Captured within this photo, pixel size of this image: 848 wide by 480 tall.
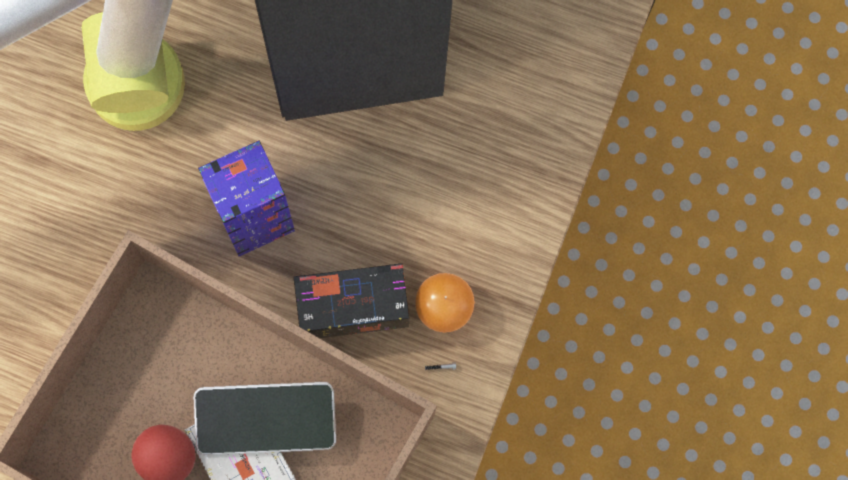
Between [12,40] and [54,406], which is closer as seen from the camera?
[12,40]

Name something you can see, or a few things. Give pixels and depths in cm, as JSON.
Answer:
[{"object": "box", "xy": [352, 301], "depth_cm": 205.3}]

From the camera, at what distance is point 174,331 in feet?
6.920

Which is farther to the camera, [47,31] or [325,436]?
[47,31]

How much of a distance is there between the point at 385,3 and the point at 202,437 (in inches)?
22.48

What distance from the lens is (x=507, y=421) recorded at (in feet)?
9.023

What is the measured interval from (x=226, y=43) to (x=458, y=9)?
0.943 feet

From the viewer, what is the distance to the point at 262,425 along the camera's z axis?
205.0 centimetres

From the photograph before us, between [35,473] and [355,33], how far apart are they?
649 mm

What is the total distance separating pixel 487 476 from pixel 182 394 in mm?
765

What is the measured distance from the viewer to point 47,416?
2080 millimetres

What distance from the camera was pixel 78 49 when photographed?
217.8 cm

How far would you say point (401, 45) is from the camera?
1946mm

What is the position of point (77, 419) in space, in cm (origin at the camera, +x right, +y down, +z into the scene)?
(-40.5, 21.0, 208.7)

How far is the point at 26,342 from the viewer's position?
2.107 metres

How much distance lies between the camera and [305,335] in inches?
78.46

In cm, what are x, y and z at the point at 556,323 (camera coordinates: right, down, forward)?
(20.6, 13.0, 278.1)

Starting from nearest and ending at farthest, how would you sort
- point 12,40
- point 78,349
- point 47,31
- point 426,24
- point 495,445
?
point 12,40 < point 426,24 < point 78,349 < point 47,31 < point 495,445
